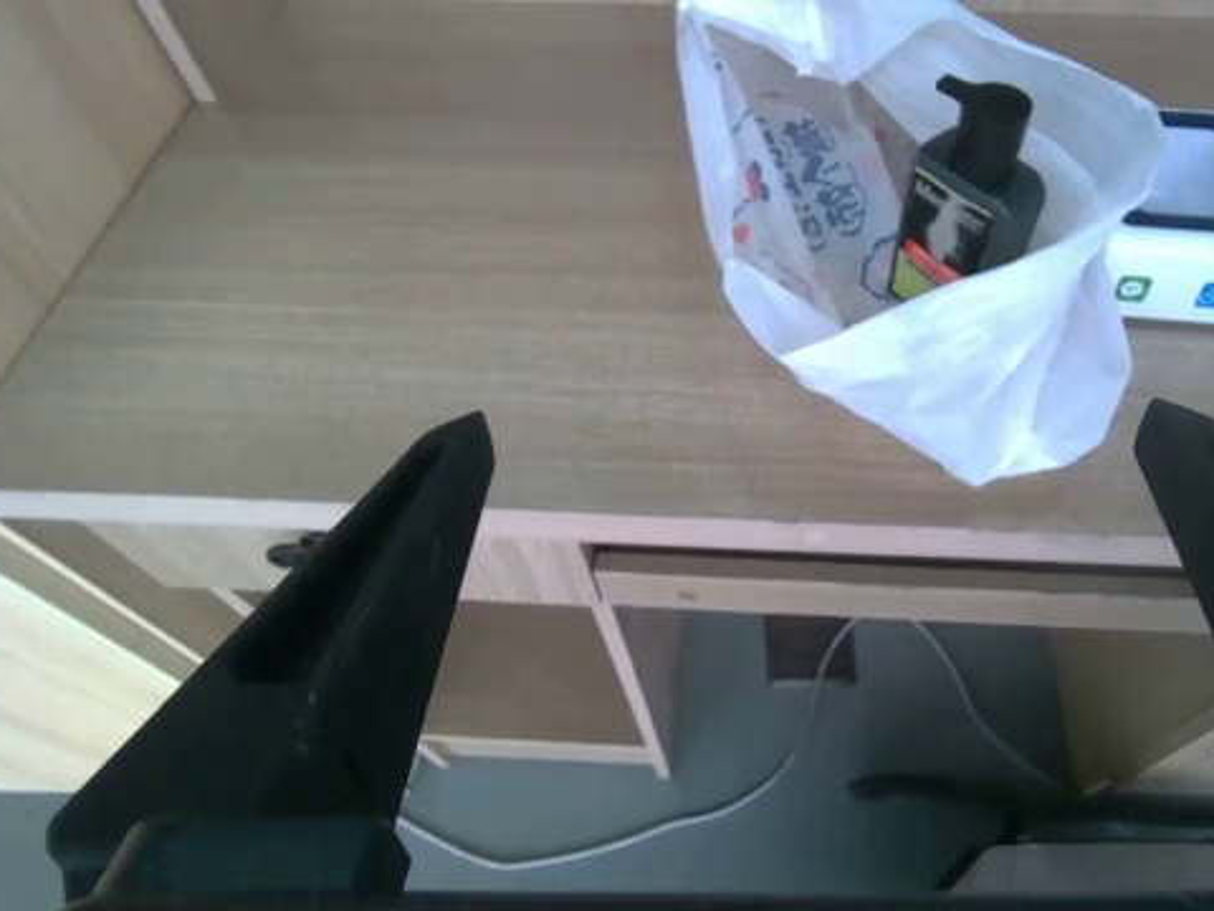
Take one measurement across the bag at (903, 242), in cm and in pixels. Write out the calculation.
Actual span ~ 16.8 cm
Endpoints: (711, 242), (1106, 242)
Apparent span = 1106 - 711 = 395 px
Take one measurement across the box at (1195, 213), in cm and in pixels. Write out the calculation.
Actual span ~ 11.7 cm
Endpoints: (1190, 319), (1200, 112)
Apparent span = sqrt((1200 - 1190)**2 + (319 - 112)**2) = 207 px
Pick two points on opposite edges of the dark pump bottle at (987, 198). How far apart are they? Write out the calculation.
Actual span ~ 6.1 cm
Endpoints: (911, 183), (1040, 209)
Apparent span = sqrt((1040 - 911)**2 + (209 - 183)**2) = 132 px
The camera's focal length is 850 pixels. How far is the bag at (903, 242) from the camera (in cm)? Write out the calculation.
Distance = focal length * actual span / apparent span = 850 * 16.8 / 395 = 36.2 cm
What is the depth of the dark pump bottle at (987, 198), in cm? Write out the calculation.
Distance = focal length * actual span / apparent span = 850 * 6.1 / 132 = 39.3 cm
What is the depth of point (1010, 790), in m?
0.974
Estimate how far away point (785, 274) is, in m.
0.428
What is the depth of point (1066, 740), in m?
1.004
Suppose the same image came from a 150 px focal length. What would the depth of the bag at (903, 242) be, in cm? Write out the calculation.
Distance = focal length * actual span / apparent span = 150 * 16.8 / 395 = 6.4 cm
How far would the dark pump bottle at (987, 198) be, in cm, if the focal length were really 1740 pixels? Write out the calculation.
Distance = focal length * actual span / apparent span = 1740 * 6.1 / 132 = 80.4 cm
